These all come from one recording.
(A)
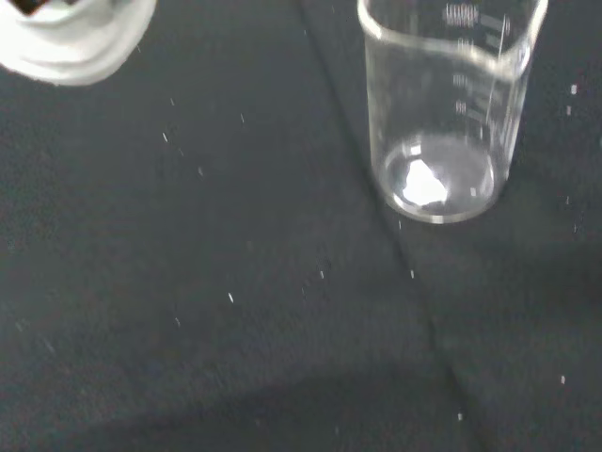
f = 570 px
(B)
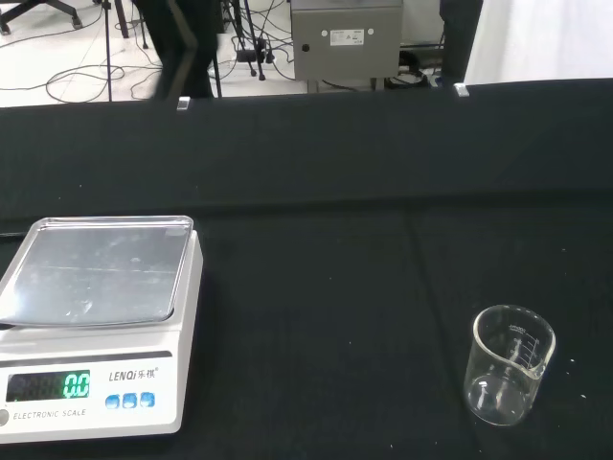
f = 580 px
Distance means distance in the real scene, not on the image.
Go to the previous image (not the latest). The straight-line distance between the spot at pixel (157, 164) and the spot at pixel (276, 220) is 3.2 in.
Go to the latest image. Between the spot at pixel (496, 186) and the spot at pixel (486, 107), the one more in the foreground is the spot at pixel (496, 186).
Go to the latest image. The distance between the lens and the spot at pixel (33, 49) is 101.1 in.
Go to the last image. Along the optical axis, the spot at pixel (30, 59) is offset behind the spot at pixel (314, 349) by 74.1 in.
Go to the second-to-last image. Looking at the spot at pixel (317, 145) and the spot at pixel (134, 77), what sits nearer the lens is the spot at pixel (317, 145).
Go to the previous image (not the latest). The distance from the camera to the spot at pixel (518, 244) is 10.5 in.
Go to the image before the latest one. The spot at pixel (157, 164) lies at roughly 12.5 in from the camera.
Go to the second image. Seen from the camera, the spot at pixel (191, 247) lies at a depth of 25.6 in.
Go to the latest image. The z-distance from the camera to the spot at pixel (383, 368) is 23.7 in.
